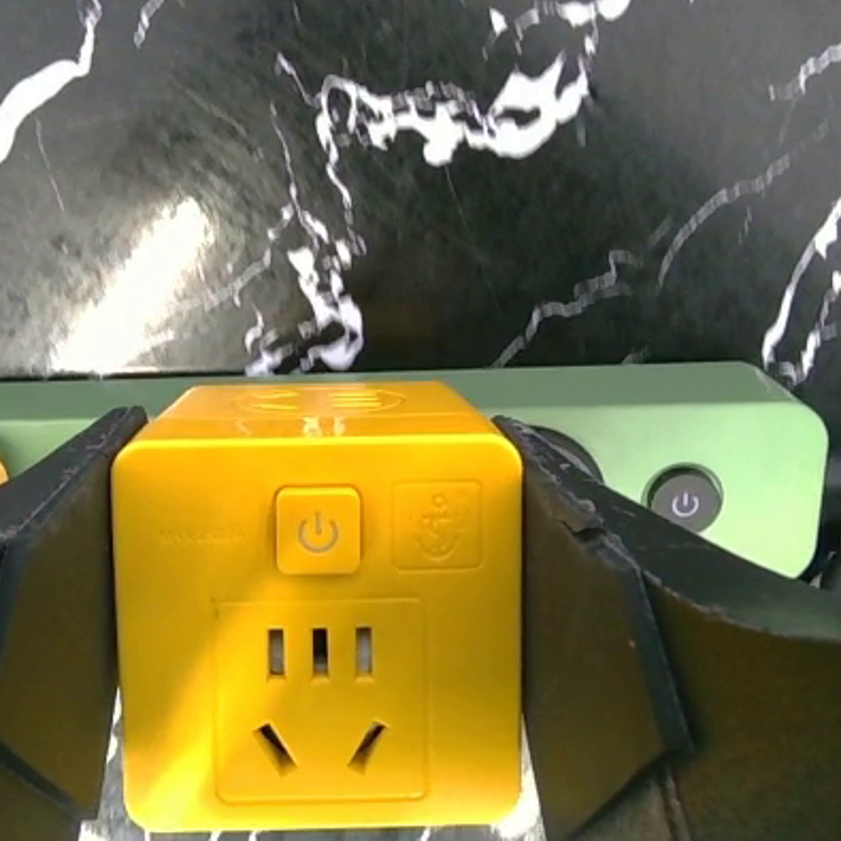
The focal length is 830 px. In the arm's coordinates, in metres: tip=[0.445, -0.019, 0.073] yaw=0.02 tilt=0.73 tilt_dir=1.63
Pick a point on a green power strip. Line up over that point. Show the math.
Green power strip: at (710, 441)
Where the gripper would land: (322, 445)
Offset right in the picture ≈ 0.084 m
Offset up in the picture ≈ -0.007 m
Picture right, in the arm's axes = (cos(yaw), sin(yaw)) = (cos(0.02), sin(0.02)) = (1.000, 0.020)
Picture up, in the arm's axes = (-sin(yaw), cos(yaw)) = (-0.020, 1.000)
Move = offset right * picture right + offset up * picture up = 0.084 * (1.000, 0.020) + (-0.007) * (-0.020, 1.000) = (0.084, -0.005) m
New position = tip + move = (0.445, -0.019) + (0.084, -0.005) = (0.529, -0.024) m
Length of the move = sqrt(0.084^2 + (-0.005)^2) = 0.084 m
Already lined up (within 0.02 m)? 0.084 >= 0.02, so no
